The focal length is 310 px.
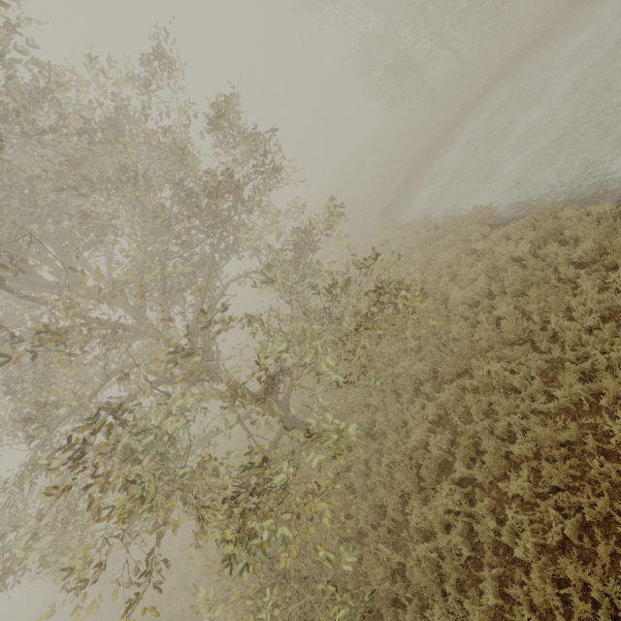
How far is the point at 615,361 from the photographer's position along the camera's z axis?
569cm

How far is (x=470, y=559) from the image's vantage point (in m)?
5.66

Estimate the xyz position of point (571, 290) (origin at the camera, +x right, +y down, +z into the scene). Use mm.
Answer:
(6136, -468, 7312)

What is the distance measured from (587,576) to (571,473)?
1554 mm

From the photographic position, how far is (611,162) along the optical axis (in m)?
8.97

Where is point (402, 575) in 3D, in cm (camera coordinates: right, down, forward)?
(188, 543, 635)

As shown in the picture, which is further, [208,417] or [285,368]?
[208,417]

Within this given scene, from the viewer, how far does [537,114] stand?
1358 centimetres

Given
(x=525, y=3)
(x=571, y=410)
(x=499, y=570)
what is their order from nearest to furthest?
(x=499, y=570), (x=571, y=410), (x=525, y=3)

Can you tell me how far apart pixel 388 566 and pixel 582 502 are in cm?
365

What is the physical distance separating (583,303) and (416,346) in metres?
4.42

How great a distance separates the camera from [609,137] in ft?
31.7

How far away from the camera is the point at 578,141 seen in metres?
10.6

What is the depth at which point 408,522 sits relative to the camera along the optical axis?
6.92m

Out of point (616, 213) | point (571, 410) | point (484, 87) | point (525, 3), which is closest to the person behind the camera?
point (571, 410)

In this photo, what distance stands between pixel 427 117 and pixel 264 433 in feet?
84.4

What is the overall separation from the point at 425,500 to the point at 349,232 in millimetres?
17522

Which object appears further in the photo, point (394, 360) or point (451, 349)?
point (394, 360)

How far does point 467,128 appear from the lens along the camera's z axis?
59.9ft

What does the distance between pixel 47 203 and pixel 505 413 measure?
11.5 metres

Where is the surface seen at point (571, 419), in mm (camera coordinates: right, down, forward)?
(4866, 2031, 5777)

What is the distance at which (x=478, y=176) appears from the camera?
1415 centimetres
